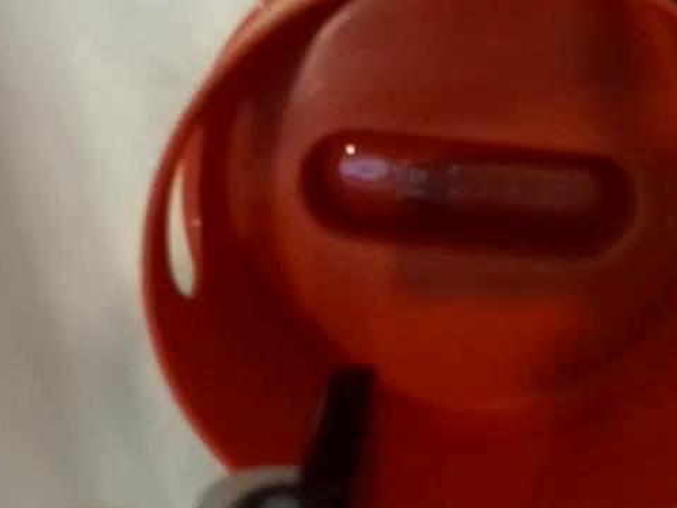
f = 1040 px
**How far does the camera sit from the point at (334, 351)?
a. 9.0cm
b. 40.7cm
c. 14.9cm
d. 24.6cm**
d. 24.6cm

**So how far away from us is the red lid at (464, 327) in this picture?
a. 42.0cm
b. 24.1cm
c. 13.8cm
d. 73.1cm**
b. 24.1cm

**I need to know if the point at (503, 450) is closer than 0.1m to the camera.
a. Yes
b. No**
b. No

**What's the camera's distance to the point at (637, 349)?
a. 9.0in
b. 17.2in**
a. 9.0in

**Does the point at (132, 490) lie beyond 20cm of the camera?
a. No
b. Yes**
b. Yes

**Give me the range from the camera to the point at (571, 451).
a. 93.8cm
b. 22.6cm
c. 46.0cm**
b. 22.6cm

